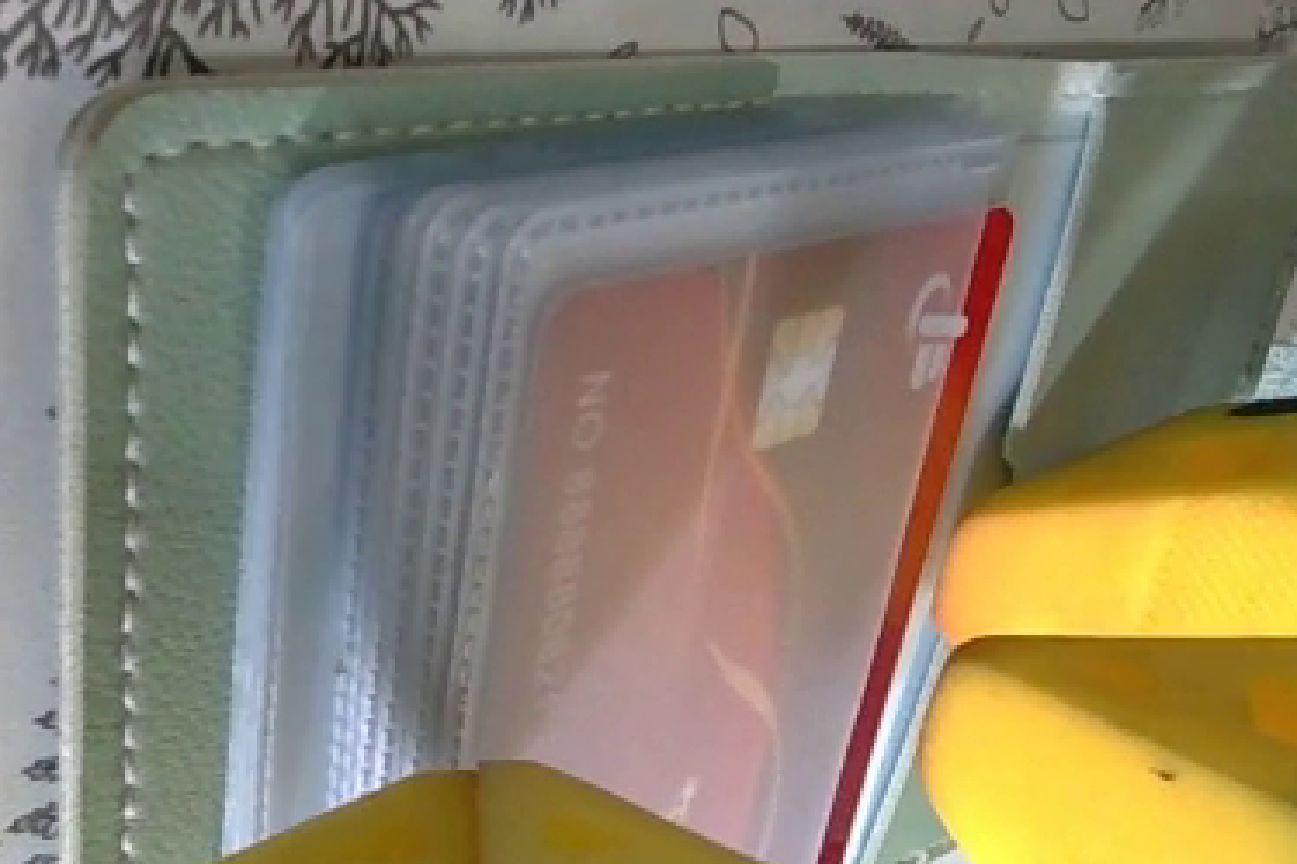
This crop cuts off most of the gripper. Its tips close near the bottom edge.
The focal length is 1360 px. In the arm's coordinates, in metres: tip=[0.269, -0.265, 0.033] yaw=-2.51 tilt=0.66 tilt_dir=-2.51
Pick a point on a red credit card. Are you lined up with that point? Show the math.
Red credit card: pixel (726, 425)
Going straight down, the gripper lands at: (337, 701)
Gap right in the image ≈ 0.025 m
Gap up in the image ≈ 0.023 m
Image right, in the arm's axes = (cos(yaw), sin(yaw)) = (cos(-2.51), sin(-2.51)) = (-0.807, -0.590)
Image up, in the arm's axes = (-sin(yaw), cos(yaw)) = (0.590, -0.807)
Move = gap right × image right + gap up × image up = 0.025 × (-0.807, -0.590) + 0.023 × (0.590, -0.807) = (-0.007, -0.033) m
Target = tip + move = (0.269, -0.265) + (-0.007, -0.033) = (0.262, -0.298) m
Distance to move = √((-0.007)² + (-0.033)²) = 0.034 m
Lined up (within 0.02 m)? 0.034 ≥ 0.02, so no
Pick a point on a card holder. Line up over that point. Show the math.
Card holder: pixel (1187, 202)
Going straight down, the gripper lands at: (337, 701)
Gap right in the image ≈ 0.109 m
Gap up in the image ≈ 0.018 m
Image right, in the arm's axes = (cos(yaw), sin(yaw)) = (cos(-2.51), sin(-2.51)) = (-0.807, -0.590)
Image up, in the arm's axes = (-sin(yaw), cos(yaw)) = (0.590, -0.807)
Move = gap right × image right + gap up × image up = 0.109 × (-0.807, -0.590) + 0.018 × (0.590, -0.807) = (-0.077, -0.079) m
Target = tip + move = (0.269, -0.265) + (-0.077, -0.079) = (0.192, -0.344) m
Distance to move = √((-0.077)² + (-0.079)²) = 0.110 m
Already lined up (within 0.02 m)? 0.110 ≥ 0.02, so no
